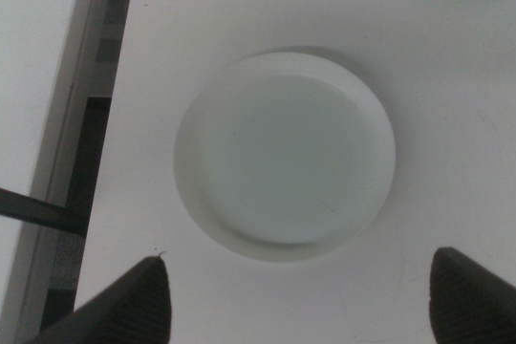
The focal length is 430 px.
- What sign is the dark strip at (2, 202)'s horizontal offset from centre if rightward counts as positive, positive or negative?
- negative
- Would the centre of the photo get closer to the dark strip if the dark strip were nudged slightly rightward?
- yes
